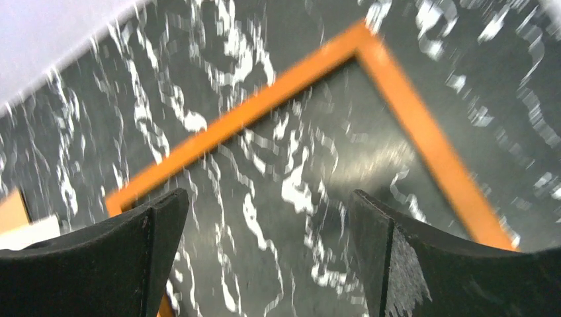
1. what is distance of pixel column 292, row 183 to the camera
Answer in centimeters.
Looks like 27.8 centimeters.
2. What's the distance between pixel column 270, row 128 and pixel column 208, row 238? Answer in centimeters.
13.6 centimeters or so.
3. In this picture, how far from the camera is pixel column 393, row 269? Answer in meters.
0.092 meters from the camera.
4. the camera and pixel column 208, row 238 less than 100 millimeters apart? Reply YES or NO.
NO
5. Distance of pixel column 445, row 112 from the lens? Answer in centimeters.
Estimated at 23.5 centimeters.
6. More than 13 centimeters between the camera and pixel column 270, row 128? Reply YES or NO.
YES
